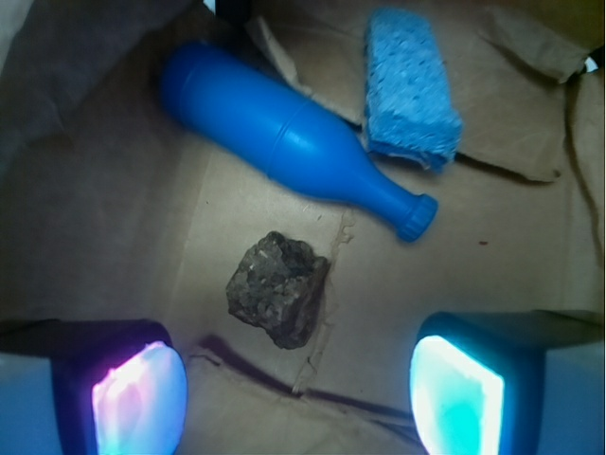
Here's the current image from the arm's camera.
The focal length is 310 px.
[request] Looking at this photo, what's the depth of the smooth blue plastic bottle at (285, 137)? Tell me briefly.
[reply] Close to 10.5 cm.
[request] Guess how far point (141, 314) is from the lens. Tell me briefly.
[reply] Looks like 12.5 cm.
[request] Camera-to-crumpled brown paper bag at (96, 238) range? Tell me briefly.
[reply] Depth: 11.4 cm.
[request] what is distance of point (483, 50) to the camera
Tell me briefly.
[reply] About 13.6 cm.
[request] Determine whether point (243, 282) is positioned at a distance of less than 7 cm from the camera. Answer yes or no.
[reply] no
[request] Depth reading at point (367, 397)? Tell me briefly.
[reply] Somewhere near 11.5 cm.
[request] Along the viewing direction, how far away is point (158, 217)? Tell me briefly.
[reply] It's 13.0 cm away.
